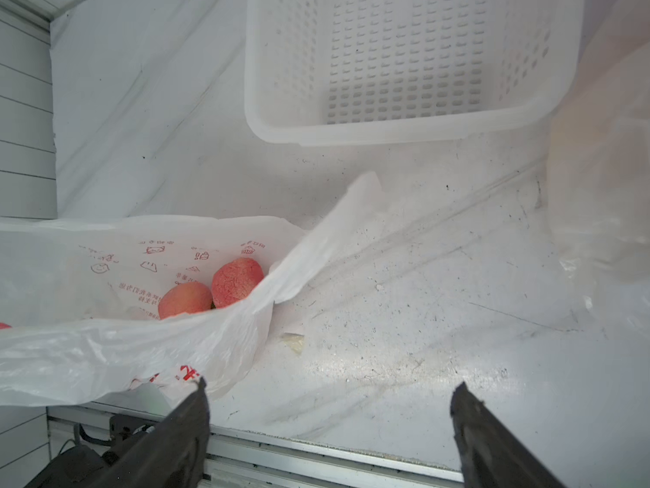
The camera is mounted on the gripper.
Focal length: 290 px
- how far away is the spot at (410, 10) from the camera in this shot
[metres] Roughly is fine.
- ~0.32 metres
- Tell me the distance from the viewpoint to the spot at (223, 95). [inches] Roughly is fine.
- ~17 inches
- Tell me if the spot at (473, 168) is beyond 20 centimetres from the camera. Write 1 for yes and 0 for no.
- 1
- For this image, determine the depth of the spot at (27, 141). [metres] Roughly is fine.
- ~0.59 metres
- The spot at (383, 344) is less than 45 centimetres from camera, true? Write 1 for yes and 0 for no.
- 1
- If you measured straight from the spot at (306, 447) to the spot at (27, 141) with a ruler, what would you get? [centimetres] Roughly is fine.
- ~75 centimetres
